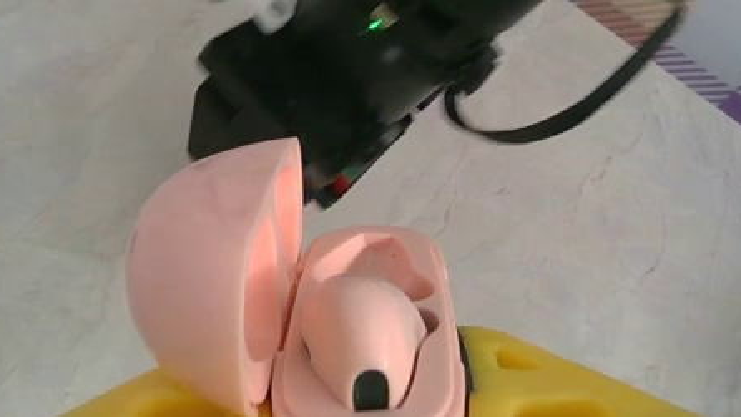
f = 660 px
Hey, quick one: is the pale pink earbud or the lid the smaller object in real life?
pale pink earbud
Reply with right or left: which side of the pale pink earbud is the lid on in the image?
left
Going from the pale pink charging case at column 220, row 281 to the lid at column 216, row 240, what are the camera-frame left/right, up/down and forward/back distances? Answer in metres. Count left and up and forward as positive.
(0.001, 0.003, 0.003)
